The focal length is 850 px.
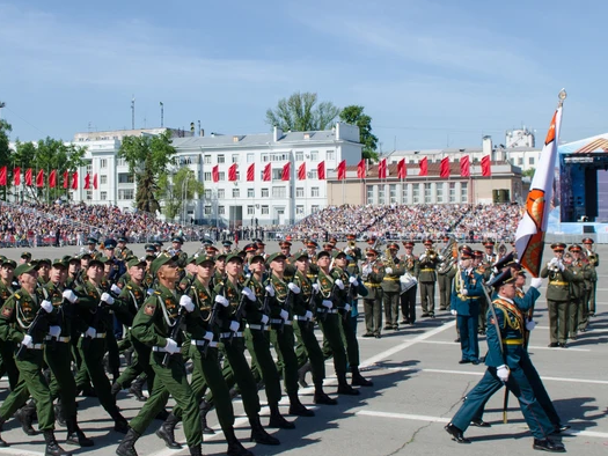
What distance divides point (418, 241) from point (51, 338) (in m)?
53.5

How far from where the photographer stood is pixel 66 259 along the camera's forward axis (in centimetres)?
983

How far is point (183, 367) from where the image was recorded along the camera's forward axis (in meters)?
7.91

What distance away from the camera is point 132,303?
1035 centimetres

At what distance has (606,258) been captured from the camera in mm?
41588

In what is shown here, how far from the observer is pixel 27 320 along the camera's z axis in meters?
8.55

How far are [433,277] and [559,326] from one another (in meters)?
4.34

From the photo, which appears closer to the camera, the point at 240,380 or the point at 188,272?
the point at 240,380

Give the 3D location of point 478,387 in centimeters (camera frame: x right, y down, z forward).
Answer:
(173, 158, 876)

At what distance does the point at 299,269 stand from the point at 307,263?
50 cm

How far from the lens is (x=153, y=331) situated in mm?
7985

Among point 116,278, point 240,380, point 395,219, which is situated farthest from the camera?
point 395,219

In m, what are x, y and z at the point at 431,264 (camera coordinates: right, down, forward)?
(2.87, 0.82, 19.77)

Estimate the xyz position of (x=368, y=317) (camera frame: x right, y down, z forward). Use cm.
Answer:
(123, 171, 1662)

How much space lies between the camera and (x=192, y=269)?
10298mm

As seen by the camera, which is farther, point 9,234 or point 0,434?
point 9,234

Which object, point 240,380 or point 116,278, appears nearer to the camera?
point 240,380

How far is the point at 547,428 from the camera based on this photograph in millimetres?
8616

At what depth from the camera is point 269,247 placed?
5234 centimetres

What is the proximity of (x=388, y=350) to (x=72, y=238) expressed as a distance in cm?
4524

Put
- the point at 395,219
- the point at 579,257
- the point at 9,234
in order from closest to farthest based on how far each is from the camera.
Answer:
the point at 579,257 → the point at 9,234 → the point at 395,219

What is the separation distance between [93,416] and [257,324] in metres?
2.27

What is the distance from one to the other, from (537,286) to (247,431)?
147 inches
